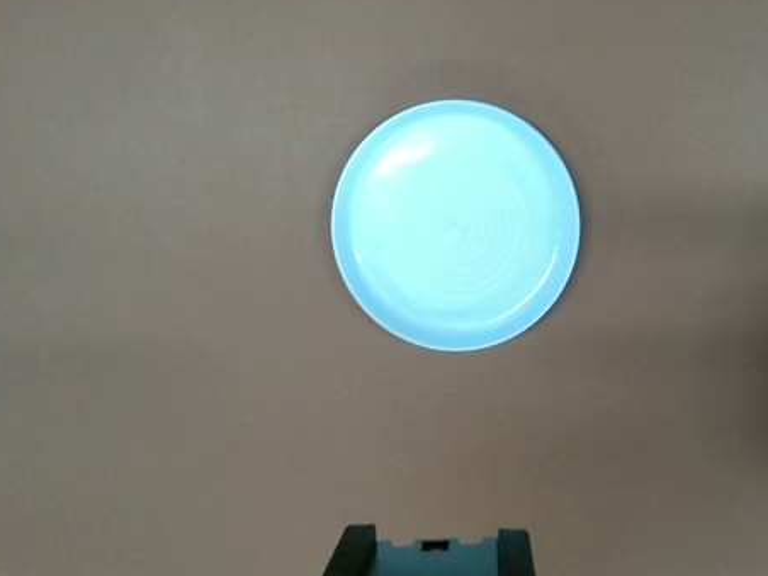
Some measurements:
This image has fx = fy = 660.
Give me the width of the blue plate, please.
around 7.4 inches

